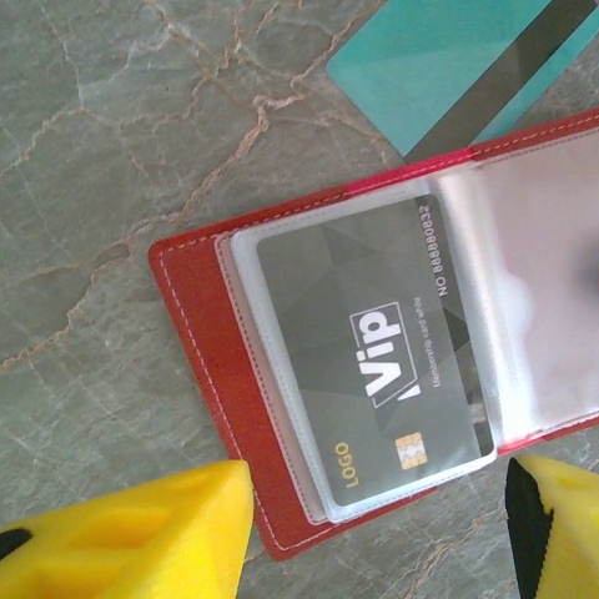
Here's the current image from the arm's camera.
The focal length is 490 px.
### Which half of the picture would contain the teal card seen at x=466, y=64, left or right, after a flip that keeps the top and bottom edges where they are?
left

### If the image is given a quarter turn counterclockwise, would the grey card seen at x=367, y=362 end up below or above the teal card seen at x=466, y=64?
below

